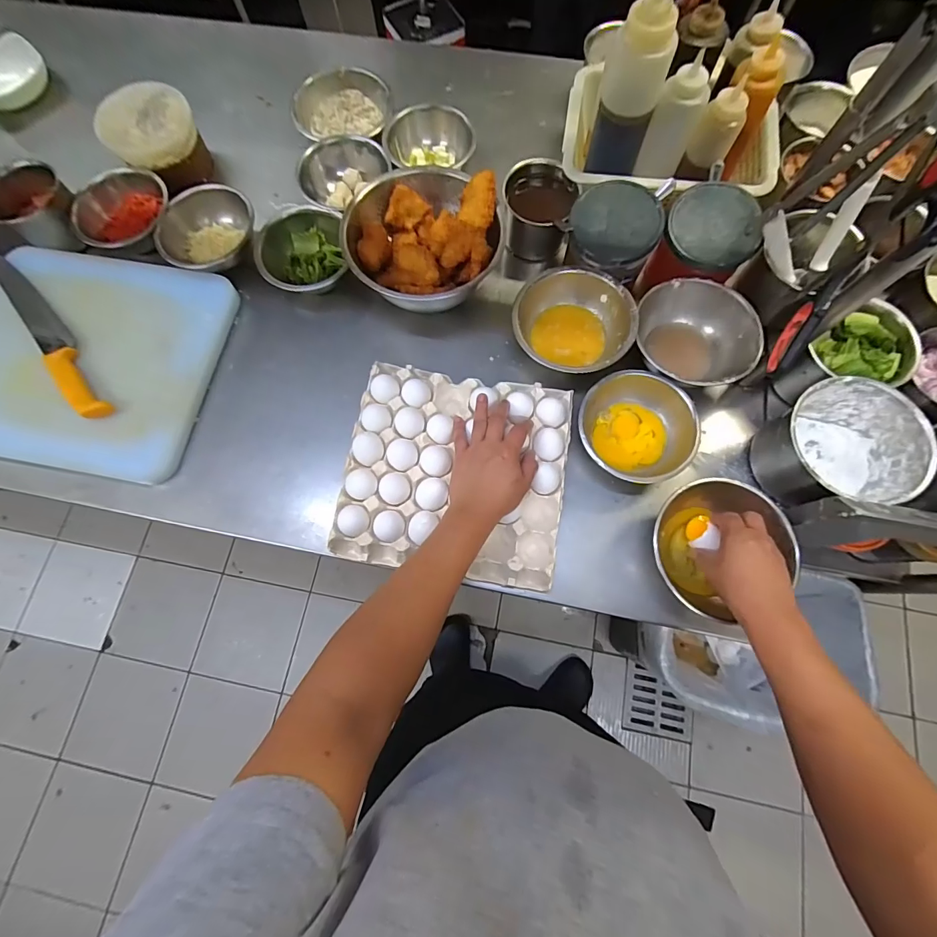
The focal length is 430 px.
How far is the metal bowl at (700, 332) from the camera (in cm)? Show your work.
Endpoints: (636, 335), (764, 335)
Actual size: about 18.8 cm
Size in pixels = 764 - 636 = 128 px
Depth = focal length * actual size / size in pixels = 430 * 18.8 / 128 = 63.2 cm
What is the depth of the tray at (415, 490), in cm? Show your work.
Endpoints: (345, 461), (563, 492)
Actual size: about 30.3 cm
Size in pixels = sqrt((563 - 345)^2 + (492 - 461)^2) = 220 px
Depth = focal length * actual size / size in pixels = 430 * 30.3 / 220 = 59.2 cm
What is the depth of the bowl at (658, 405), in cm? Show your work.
Endpoints: (578, 427), (700, 427)
Actual size: about 16.7 cm
Size in pixels = 700 - 578 = 122 px
Depth = focal length * actual size / size in pixels = 430 * 16.7 / 122 = 58.9 cm
